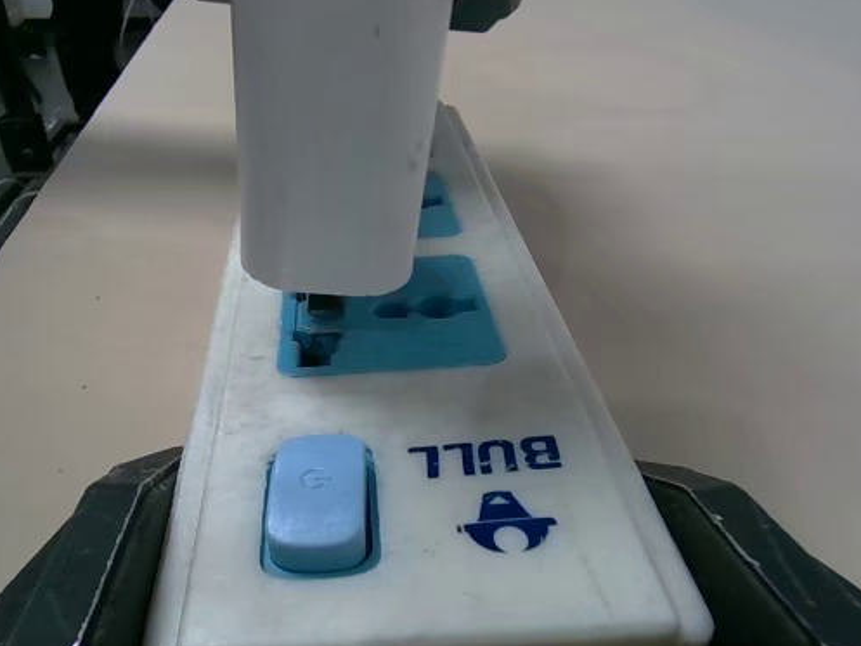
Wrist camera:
Measuring each object's horizontal distance from the right edge of the image, which is farther, the power strip or the blue button at [319, 520]?
The blue button.
Suppose a toss meant for the blue button at [319, 520] hit the power strip instead. Did it go wide to the left or right of the target, as seen by the camera?
Right.
